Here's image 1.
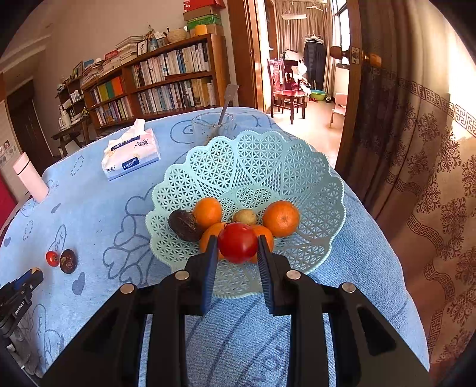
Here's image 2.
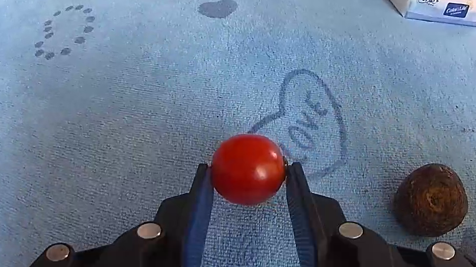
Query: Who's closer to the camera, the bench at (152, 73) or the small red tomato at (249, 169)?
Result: the small red tomato
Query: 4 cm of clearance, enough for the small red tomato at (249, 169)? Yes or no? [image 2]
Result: yes
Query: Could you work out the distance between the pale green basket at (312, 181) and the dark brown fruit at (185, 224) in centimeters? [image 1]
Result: 15.4 cm
